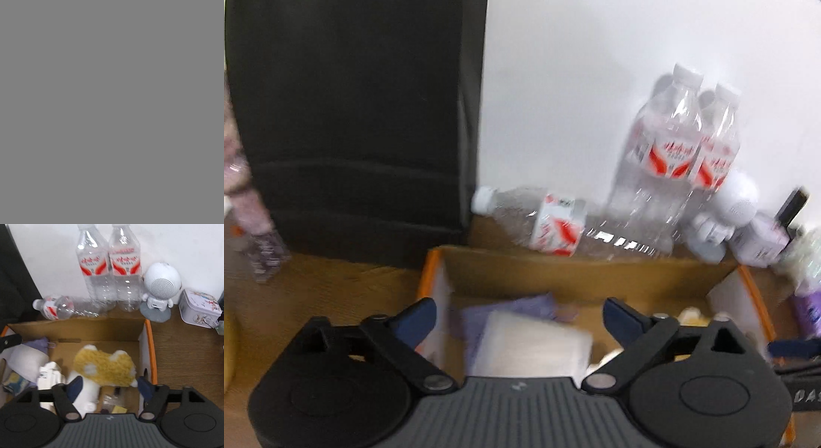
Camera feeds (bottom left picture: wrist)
From the viewpoint of this photo, the tin near column 200, row 306 is 24.1 cm away.
In this image, the depth of the astronaut-shaped speaker near column 159, row 287 is roughly 22.9 cm.
The scene depth at the blue-yellow packet near column 16, row 380 is 20.7 cm.
In this image, the depth of the cardboard box near column 148, row 344 is roughly 19.0 cm.
Looking through the camera, the spot at pixel column 113, row 269 is about 22.8 cm away.
Ranking the spot at pixel column 186, row 344 and the spot at pixel column 64, row 399 by depth, the farther comes out as the spot at pixel column 186, row 344.
